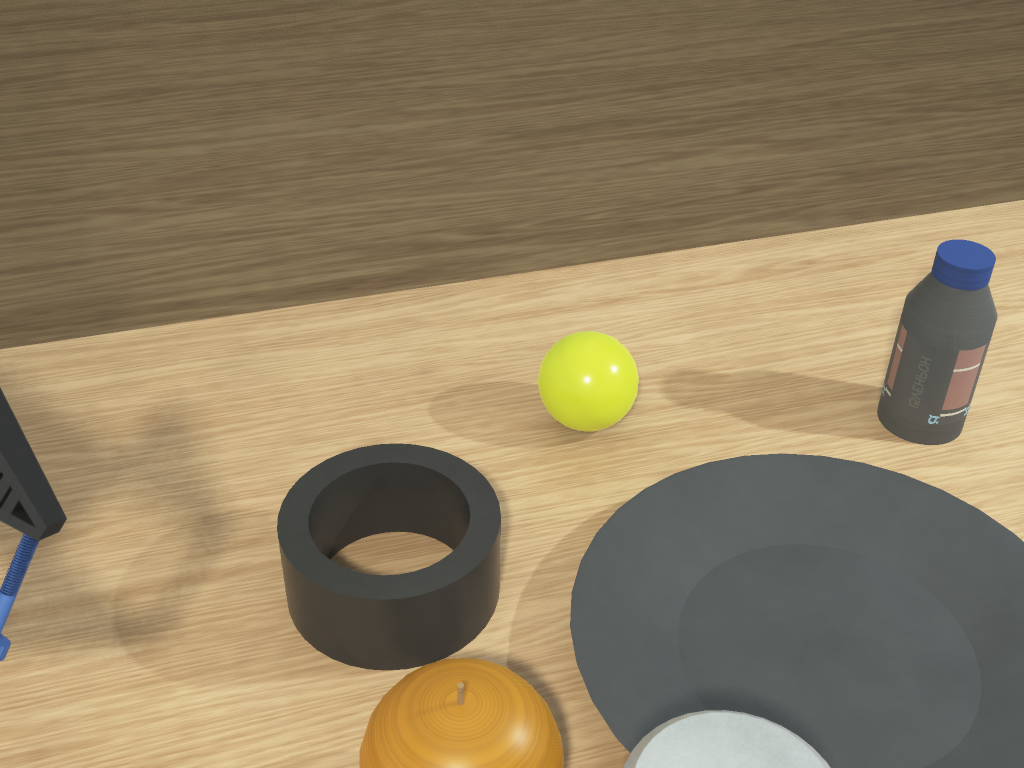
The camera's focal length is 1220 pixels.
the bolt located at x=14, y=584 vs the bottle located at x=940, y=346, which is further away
The bottle.
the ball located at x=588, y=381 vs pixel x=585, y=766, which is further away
The ball located at x=588, y=381.
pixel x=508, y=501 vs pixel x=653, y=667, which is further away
Pixel x=508, y=501.
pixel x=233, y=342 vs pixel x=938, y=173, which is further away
Pixel x=938, y=173.
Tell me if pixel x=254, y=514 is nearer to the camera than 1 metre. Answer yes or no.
Yes.
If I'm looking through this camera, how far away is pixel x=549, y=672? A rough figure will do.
Around 0.57 metres.
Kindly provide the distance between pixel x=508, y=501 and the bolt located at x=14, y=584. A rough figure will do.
Around 0.34 metres.
